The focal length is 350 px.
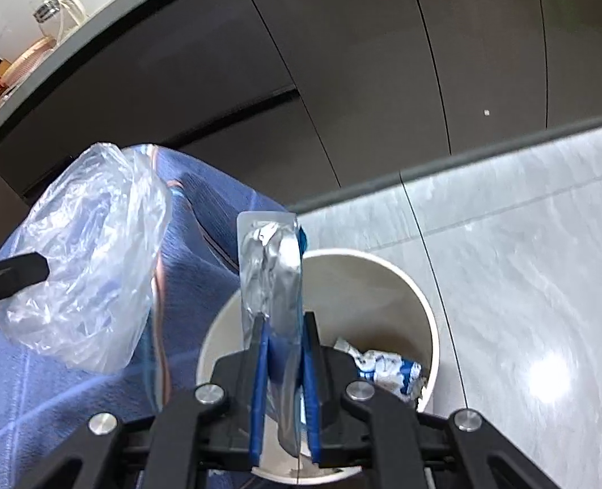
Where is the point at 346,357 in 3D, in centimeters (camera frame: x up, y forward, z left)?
(-3.4, 10.1, -1.4)

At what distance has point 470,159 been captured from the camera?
93.4cm

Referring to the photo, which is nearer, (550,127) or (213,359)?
(213,359)

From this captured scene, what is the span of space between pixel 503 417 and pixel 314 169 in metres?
0.77

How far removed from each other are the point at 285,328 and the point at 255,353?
0.01m

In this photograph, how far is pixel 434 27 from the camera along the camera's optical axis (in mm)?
644

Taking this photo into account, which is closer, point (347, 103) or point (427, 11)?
point (427, 11)

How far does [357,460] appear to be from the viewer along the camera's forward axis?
69mm

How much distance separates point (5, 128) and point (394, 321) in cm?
118.1

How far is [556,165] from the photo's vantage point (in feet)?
2.66

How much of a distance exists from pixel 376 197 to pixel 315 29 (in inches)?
20.55

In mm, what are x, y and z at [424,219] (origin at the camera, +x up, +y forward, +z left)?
(66, 898, -332)

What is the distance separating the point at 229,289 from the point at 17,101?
3.114ft

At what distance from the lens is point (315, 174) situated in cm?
97.6

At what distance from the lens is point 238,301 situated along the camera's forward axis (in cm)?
31.6

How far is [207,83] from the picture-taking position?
0.75 metres

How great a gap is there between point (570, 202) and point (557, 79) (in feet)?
1.14

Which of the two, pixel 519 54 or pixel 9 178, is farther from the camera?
pixel 9 178

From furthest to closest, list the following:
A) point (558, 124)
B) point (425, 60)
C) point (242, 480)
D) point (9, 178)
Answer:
point (9, 178)
point (558, 124)
point (425, 60)
point (242, 480)

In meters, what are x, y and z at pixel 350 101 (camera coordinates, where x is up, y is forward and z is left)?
(0.348, 0.801, -0.122)

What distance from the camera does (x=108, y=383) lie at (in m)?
0.18

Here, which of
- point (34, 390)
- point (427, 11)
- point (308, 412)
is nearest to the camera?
point (308, 412)

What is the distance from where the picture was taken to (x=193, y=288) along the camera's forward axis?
263 millimetres
